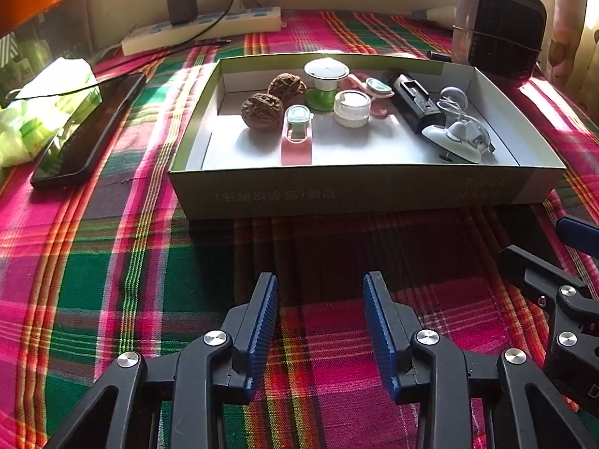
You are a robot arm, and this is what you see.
Does the round white gadget seen at (350, 104) measure less than 1.5 cm from side to side? Answer yes or no. No
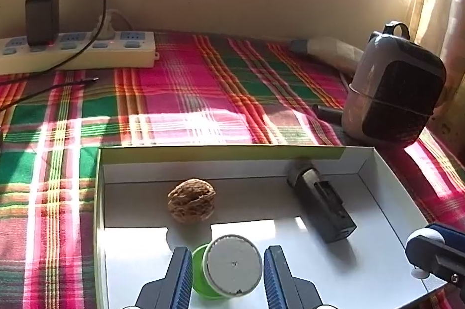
Does the walnut seen at (190, 204) measure less than 1 cm from side to side? Answer yes or no. No
